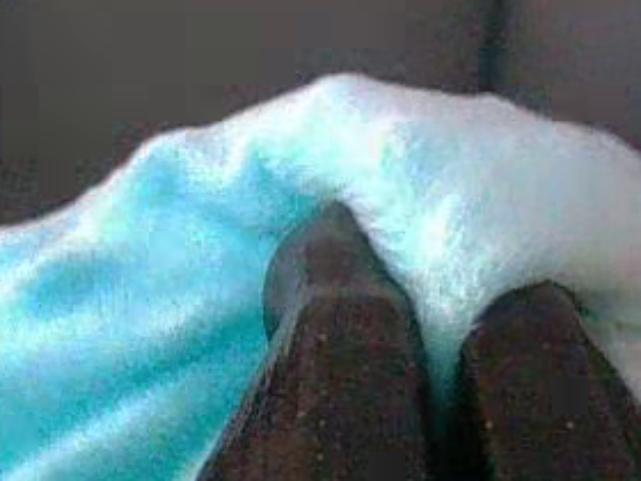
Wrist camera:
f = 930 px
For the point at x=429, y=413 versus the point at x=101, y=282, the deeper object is the point at x=101, y=282.
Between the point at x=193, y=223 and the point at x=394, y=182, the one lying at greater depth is the point at x=193, y=223.
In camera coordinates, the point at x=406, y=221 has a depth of 8.4 centimetres.
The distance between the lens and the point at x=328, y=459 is 6.1 centimetres.
